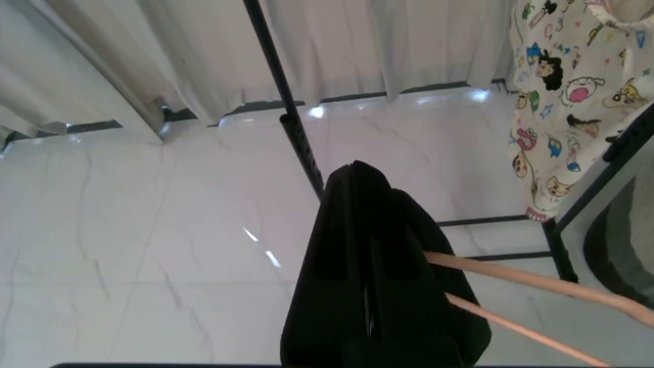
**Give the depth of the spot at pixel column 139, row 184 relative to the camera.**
~1.66m

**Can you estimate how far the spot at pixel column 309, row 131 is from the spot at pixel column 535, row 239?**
~1.04m

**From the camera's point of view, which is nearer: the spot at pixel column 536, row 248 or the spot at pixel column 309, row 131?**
The spot at pixel column 536, row 248

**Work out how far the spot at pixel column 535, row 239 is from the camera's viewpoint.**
~1.15m

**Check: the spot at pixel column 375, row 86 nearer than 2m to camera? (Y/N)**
Y

